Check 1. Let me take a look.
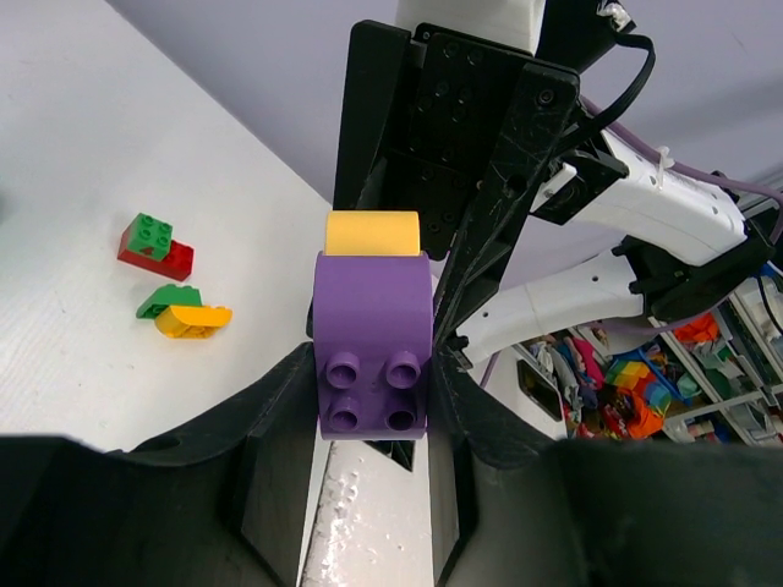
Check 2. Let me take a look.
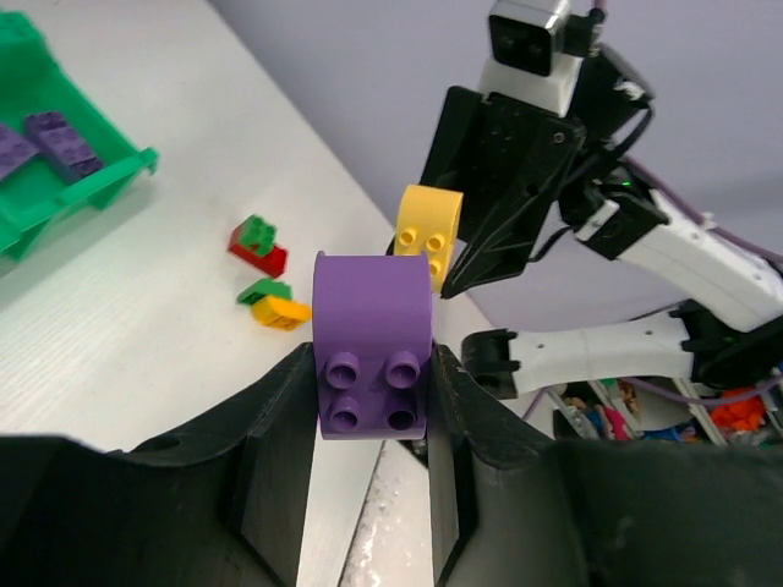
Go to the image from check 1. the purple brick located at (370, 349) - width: 3 centimeters
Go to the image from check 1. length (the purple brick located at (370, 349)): 5 centimeters
